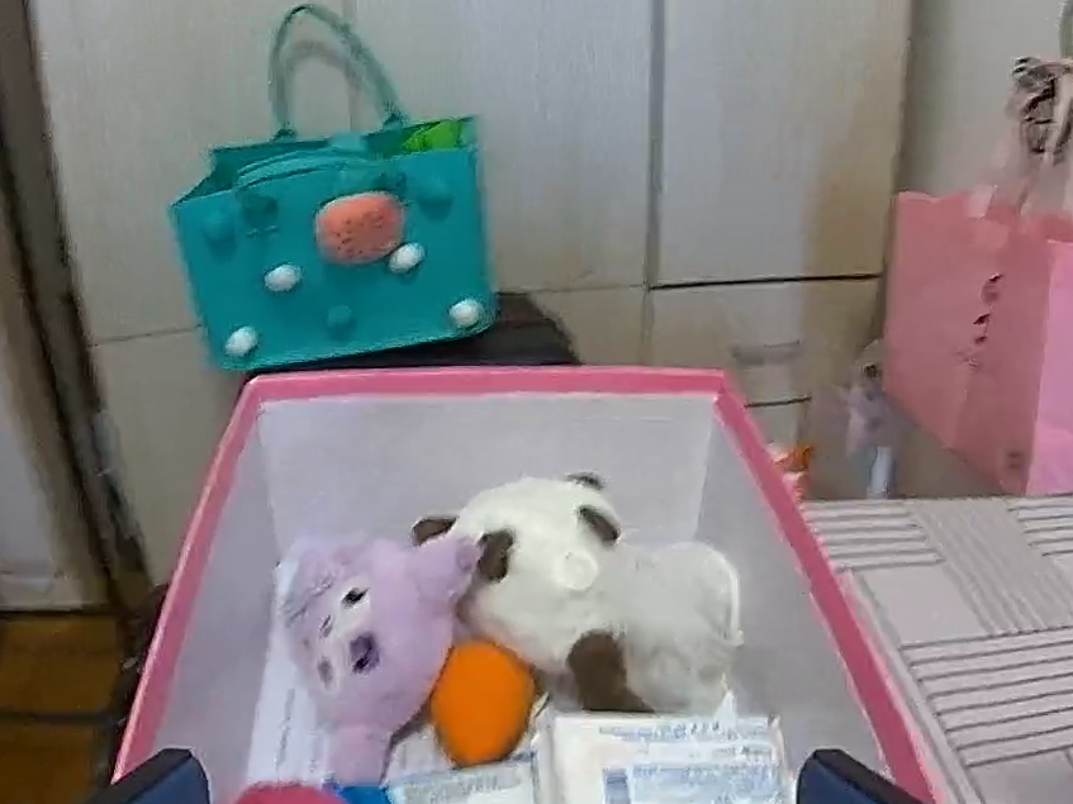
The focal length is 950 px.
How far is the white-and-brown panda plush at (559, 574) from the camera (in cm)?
36.4
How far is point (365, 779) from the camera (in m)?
0.343
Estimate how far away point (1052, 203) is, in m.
0.787
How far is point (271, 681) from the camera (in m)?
0.389
